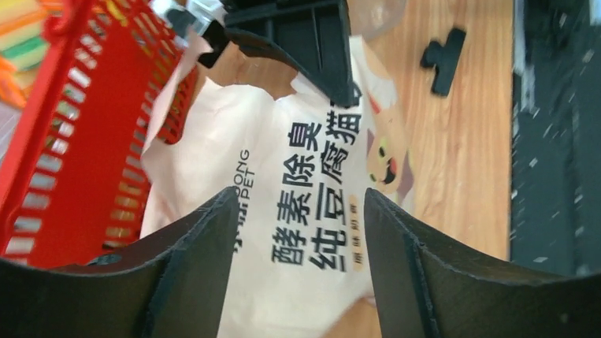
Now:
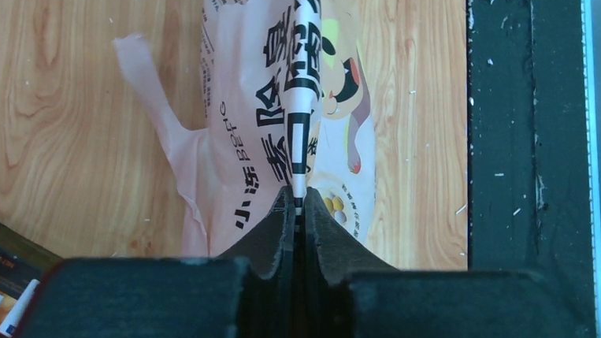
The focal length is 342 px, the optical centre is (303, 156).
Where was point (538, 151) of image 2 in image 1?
[580, 243]
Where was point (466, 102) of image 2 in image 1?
[509, 195]
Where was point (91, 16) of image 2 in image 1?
hidden
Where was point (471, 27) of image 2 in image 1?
[515, 134]
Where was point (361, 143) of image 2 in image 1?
hidden
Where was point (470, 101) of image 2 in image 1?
[512, 194]
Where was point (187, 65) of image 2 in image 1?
hidden
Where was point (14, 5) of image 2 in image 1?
hidden
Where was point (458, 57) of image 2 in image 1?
[502, 158]
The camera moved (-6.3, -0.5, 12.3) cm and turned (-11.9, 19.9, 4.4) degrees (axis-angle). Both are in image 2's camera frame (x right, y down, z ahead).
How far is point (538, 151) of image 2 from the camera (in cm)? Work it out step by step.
In image 1: (580, 243)
Lens distortion: small
Corrected for the turn = (580, 243) rotated by (11.9, -19.9, -4.4) degrees = (420, 148)
Shift in x = 420 - 538 = -118 px
Pixels from centre = 420 - 303 = 117 px
Depth = (focal length × move right - pixels from centre × move ahead) / shift = (342 × (-6.3) - 117 × 12.3) / (-118) = (-2154.6 - 1439.1) / (-118) = -3593.7 / (-118) = 30.5 cm
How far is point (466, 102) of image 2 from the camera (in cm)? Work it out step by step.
In image 1: (509, 195)
Lens distortion: small
Corrected for the turn = (509, 195) rotated by (11.9, -19.9, -4.4) degrees = (370, 113)
Shift in x = 370 - 466 = -96 px
Pixels from centre = 370 - 303 = 67 px
Depth = (focal length × move right - pixels from centre × move ahead) / shift = (342 × (-6.3) - 67 × 12.3) / (-96) = (-2154.6 - 824.1) / (-96) = -2978.7 / (-96) = 31.0 cm
